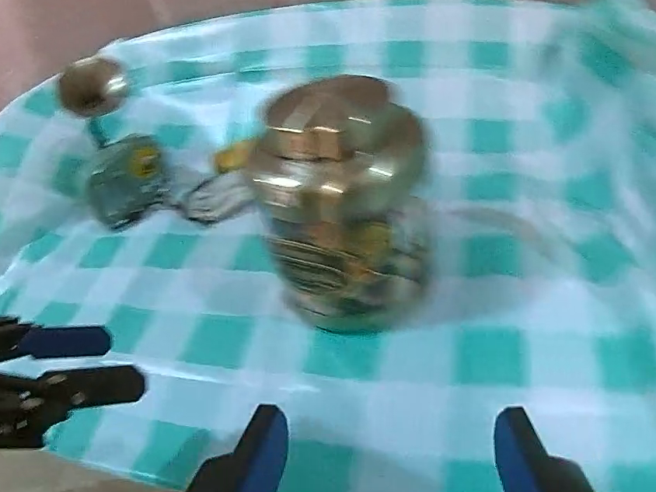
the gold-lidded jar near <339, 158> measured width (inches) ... 4.4
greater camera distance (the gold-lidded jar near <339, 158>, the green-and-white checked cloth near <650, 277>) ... green-and-white checked cloth
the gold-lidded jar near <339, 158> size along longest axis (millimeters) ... 193
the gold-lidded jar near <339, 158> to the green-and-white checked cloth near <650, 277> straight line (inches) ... 10.7
